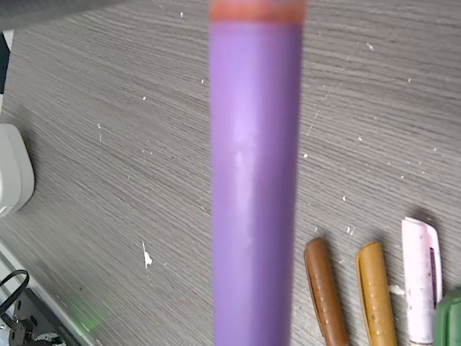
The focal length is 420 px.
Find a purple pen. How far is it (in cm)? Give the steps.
Pixel: (253, 186)
Edge pixels: (211, 229), (293, 233)
Span in the image = √((293 - 211)² + (233 - 229)²) = 82 px
Real span ≈ 1.4 cm
Depth = focal length · real span / span in the image = 420 · 1.4 / 82 = 7.2 cm
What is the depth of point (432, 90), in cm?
22.1
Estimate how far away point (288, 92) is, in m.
0.066
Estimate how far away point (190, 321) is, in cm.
32.3
